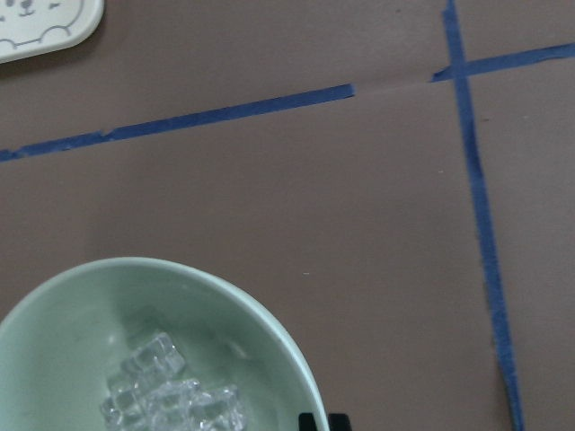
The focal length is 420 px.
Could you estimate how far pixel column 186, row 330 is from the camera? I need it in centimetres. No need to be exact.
20

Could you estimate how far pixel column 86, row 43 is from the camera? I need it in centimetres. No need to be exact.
34

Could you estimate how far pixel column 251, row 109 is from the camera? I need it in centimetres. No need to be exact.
31

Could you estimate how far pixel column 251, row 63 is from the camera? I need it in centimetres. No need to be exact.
31

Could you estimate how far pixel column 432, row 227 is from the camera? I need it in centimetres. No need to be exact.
28

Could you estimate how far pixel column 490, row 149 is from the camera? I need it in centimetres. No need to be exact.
28

